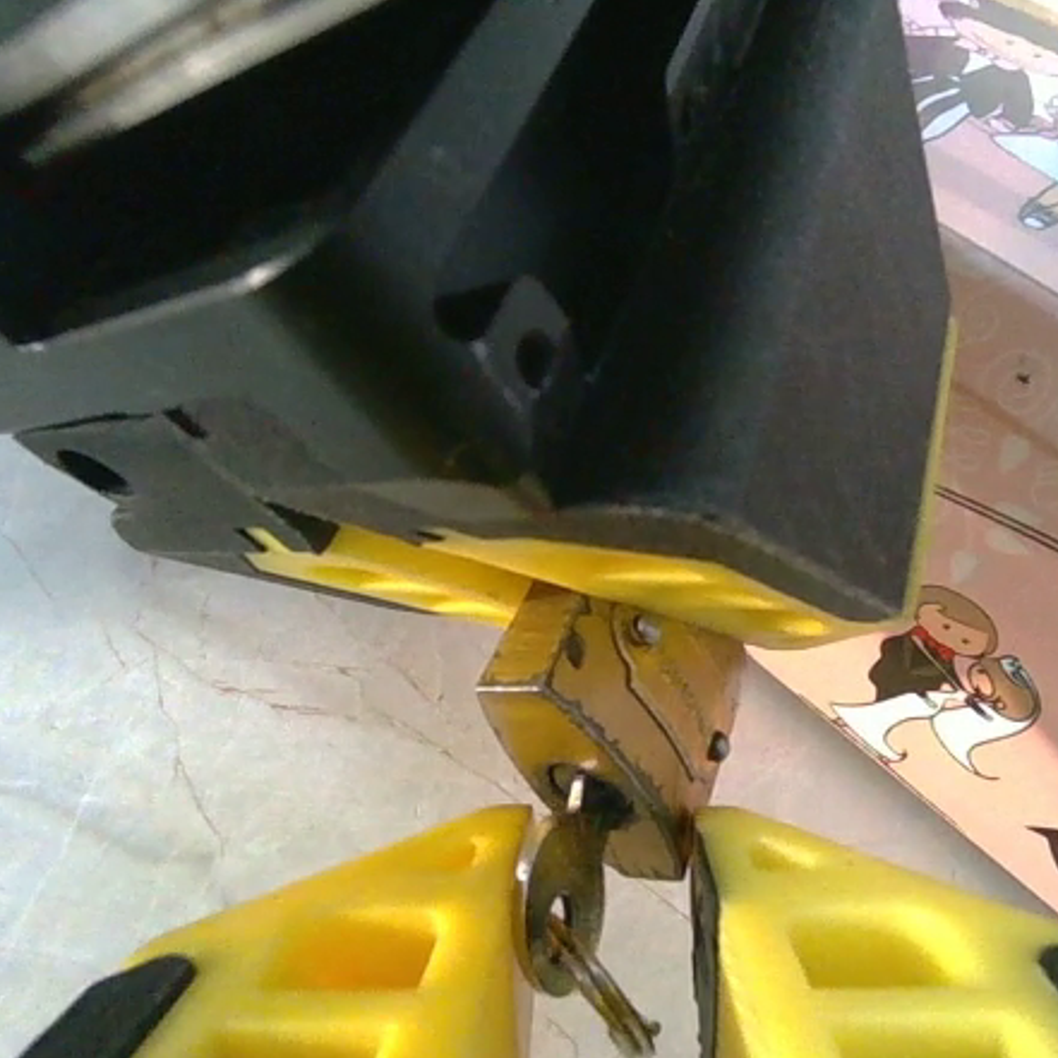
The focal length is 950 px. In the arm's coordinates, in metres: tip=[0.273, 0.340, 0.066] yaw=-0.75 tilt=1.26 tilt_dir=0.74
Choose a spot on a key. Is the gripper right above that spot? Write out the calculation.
Key: pixel (557, 893)
Spot straight below the gripper: (613, 855)
Offset right in the image ≈ -0.007 m
Offset up in the image ≈ -0.008 m
Image right, in the arm's axes = (cos(yaw), sin(yaw)) = (cos(-0.75), sin(-0.75)) = (0.732, -0.682)
Image up, in the arm's axes = (-sin(yaw), cos(yaw)) = (0.682, 0.732)
Move = offset right × image right + offset up × image up = -0.007 × (0.732, -0.682) + (-0.008) × (0.682, 0.732) = (-0.011, -0.001) m
Target = tip + move = (0.273, 0.340) + (-0.011, -0.001) = (0.262, 0.339) m
Distance to move = √((-0.011)² + (-0.001)²) = 0.011 m
Lined up (within 0.02 m)? 0.011 < 0.02, so yes
